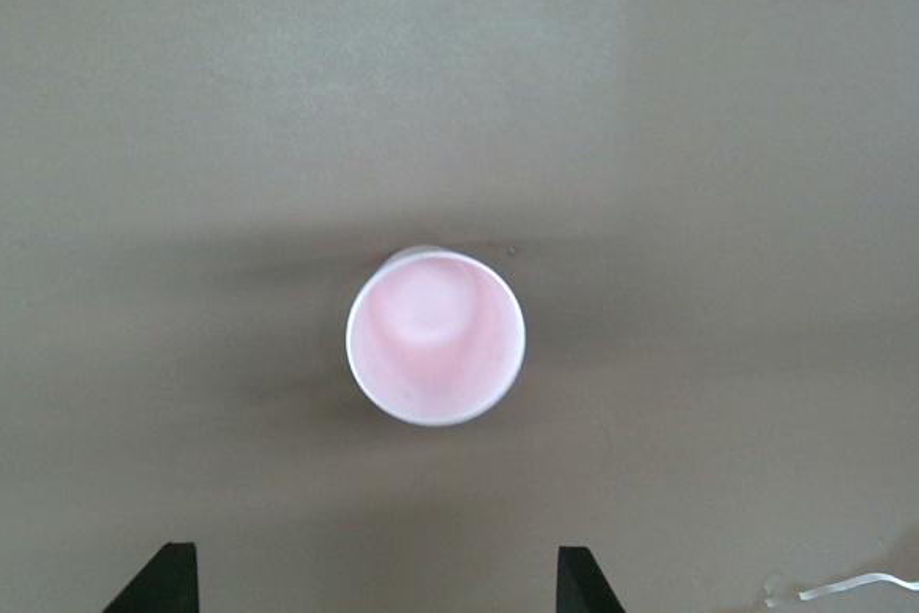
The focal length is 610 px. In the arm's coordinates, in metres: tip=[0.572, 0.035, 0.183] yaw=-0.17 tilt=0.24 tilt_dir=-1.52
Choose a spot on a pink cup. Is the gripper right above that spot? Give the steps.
Pink cup: pixel (433, 337)
Spot straight below the gripper: (380, 390)
Error right in the picture ~ 0.028 m
Error up in the picture ~ 0.001 m
Picture right, in the arm's axes = (cos(yaw), sin(yaw)) = (cos(-0.17), sin(-0.17)) = (0.986, -0.169)
Picture up, in the arm's axes = (-sin(yaw), cos(yaw)) = (0.169, 0.986)
Move = error right * picture right + error up * picture up = 0.028 * (0.986, -0.169) + 0.001 * (0.169, 0.986) = (0.028, -0.004) m
Target = tip + move = (0.572, 0.035) + (0.028, -0.004) = (0.600, 0.031) m
Length of the move = sqrt(0.028**2 + (-0.004)**2) = 0.028 m
Lined up (within 0.02 m)? 0.028 >= 0.02, so no
